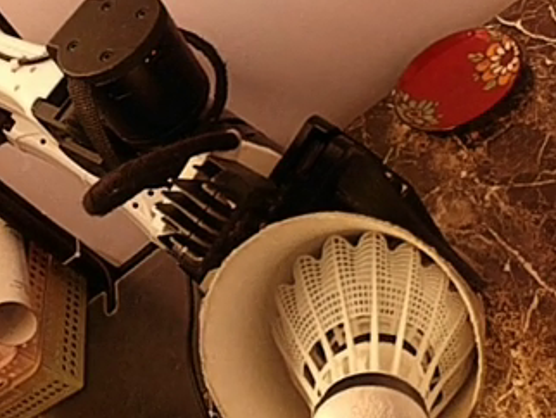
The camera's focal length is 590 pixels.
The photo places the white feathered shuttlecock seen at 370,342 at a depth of 5.0 inches.
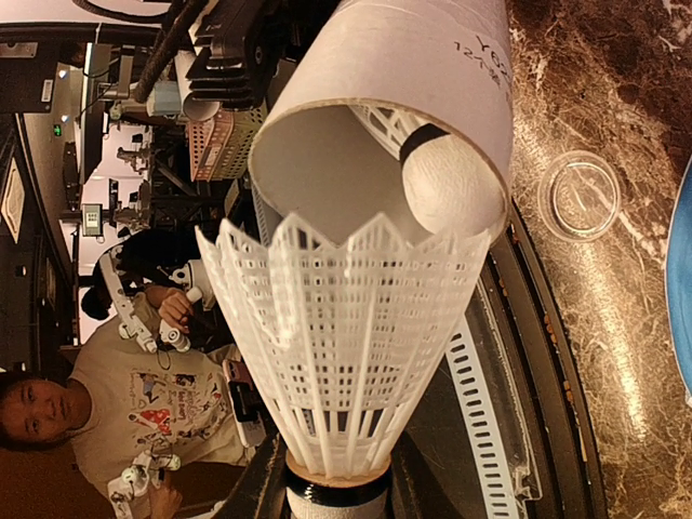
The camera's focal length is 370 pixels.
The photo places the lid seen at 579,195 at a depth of 9.0 inches.
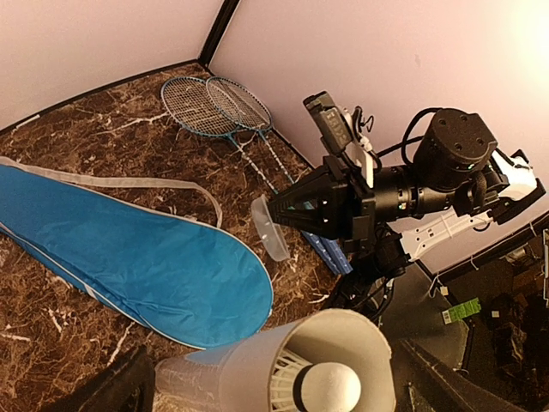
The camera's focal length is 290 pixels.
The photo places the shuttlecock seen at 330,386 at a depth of 4.3 inches.
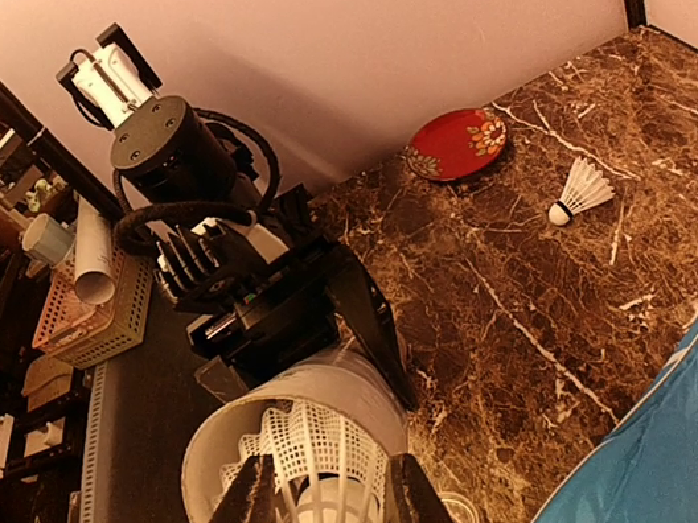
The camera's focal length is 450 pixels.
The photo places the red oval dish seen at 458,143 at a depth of 25.8 inches.
